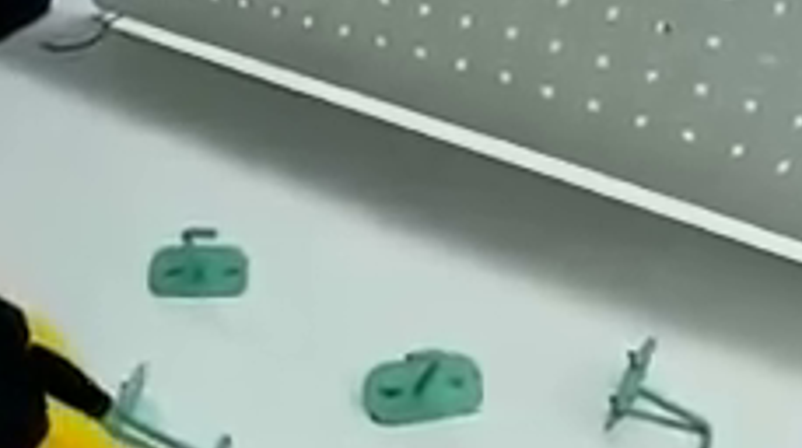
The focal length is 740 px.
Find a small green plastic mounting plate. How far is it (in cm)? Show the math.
Location: (422, 390)
Opposite edges: (362, 388), (481, 388)
Span in the image = 481 - 362 = 119 px
Real span ≈ 4.5 cm
Distance = focal length * real span / span in the image = 740 * 4.5 / 119 = 28.0 cm
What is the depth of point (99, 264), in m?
0.320
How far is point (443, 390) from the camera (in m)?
0.267
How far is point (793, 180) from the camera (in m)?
0.339
